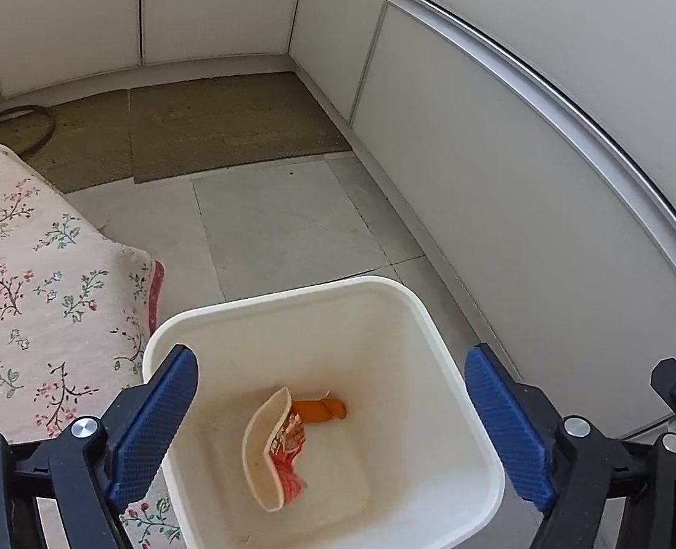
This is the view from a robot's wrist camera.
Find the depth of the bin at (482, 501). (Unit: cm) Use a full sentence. The bin at (482, 501) has a depth from the camera of 23.3 centimetres.
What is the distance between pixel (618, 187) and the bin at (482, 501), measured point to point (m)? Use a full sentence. Measured in 3D, the distance from pixel (618, 187) to the bin at (482, 501) is 0.322 metres.
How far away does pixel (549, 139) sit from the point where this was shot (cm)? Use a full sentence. Pixel (549, 139) appears at a camera distance of 36.6 centimetres.
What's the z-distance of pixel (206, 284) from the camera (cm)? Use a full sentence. The depth of pixel (206, 284) is 57.7 centimetres.
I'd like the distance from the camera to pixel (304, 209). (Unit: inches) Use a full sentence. Along the camera's viewing axis, pixel (304, 209) is 28.1 inches out.
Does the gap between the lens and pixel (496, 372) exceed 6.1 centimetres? Yes.
